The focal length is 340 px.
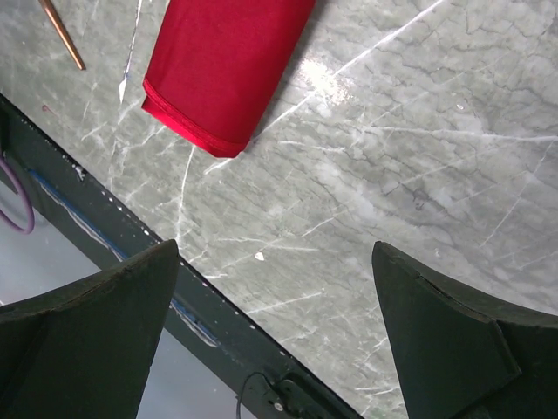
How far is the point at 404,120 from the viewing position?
19.0 cm

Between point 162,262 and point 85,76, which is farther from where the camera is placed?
point 85,76

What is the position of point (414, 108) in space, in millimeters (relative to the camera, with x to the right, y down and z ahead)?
(70, -54, 185)

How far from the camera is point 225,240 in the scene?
0.979 feet

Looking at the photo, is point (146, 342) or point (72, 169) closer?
point (146, 342)

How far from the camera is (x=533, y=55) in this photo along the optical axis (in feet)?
0.502

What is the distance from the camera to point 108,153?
32.5cm

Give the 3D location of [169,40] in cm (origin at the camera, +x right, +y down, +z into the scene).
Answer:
(-7.3, -10.5, 21.4)

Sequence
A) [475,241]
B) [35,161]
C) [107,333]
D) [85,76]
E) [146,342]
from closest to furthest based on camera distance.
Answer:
1. [107,333]
2. [146,342]
3. [475,241]
4. [85,76]
5. [35,161]

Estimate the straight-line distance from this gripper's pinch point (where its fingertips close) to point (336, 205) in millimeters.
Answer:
95

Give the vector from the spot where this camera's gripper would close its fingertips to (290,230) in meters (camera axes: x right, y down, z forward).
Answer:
(0.009, -0.001, 0.111)

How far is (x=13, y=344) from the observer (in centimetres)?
6.2

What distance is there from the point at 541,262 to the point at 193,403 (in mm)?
446

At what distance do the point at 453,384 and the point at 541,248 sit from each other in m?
0.147

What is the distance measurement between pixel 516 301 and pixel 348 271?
10.4 cm

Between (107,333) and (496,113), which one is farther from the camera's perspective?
(496,113)

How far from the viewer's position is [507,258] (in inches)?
7.66

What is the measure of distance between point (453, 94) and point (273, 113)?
10.8 cm

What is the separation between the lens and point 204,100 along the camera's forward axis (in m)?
0.214

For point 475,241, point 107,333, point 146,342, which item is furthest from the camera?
point 475,241

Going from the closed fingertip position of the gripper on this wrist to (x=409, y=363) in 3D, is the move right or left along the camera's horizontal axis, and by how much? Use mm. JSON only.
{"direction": "right", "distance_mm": 44}

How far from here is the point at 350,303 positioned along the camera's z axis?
10.32 inches

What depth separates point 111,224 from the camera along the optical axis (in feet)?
1.220

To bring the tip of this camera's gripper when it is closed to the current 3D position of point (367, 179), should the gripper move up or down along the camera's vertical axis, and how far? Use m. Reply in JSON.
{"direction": "up", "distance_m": 0.036}

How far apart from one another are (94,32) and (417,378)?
318 millimetres

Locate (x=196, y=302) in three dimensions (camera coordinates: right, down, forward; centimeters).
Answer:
(-9.3, 9.9, 35.7)

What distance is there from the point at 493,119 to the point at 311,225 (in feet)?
0.425
